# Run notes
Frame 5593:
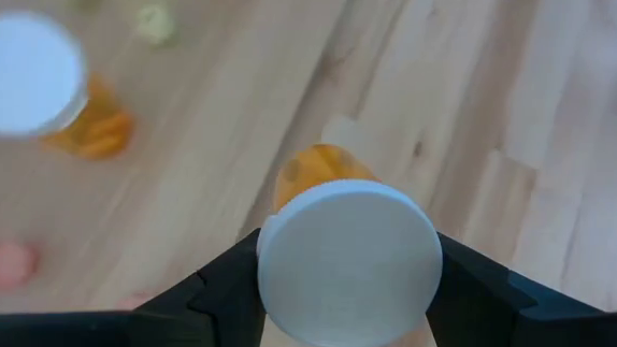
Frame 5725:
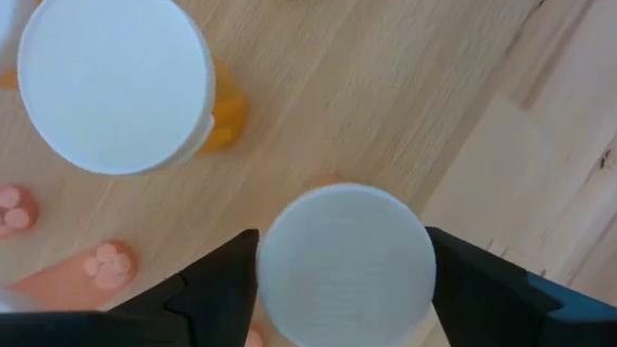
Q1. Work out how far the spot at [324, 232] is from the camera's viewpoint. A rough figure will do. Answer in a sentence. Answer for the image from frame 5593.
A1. The estimated depth of the spot at [324, 232] from the camera is 8 centimeters.

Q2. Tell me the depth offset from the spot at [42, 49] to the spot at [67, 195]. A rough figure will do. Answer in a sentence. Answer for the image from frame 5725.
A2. The spot at [67, 195] is more remote from the camera than the spot at [42, 49] by 7 centimeters.

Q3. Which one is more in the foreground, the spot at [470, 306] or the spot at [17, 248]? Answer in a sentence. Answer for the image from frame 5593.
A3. Depth-wise, of the spot at [470, 306] and the spot at [17, 248], the nearer is the spot at [470, 306].

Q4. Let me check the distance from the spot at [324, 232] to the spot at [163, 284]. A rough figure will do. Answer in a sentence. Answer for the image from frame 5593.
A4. The real-world distance between the spot at [324, 232] and the spot at [163, 284] is approximately 14 centimeters.

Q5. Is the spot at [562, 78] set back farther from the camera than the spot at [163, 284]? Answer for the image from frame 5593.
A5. Yes.

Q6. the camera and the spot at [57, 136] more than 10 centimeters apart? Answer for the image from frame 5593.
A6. Yes.

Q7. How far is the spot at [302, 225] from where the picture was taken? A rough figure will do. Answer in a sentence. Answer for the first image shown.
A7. The camera is separated from the spot at [302, 225] by 8 centimeters.

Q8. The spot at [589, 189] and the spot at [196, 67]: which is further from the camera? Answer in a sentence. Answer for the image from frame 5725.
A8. Given the spot at [589, 189] and the spot at [196, 67], the farther one from the lens is the spot at [589, 189].

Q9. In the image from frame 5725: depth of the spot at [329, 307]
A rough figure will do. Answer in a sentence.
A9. The camera sees the spot at [329, 307] at a depth of 8 centimeters.

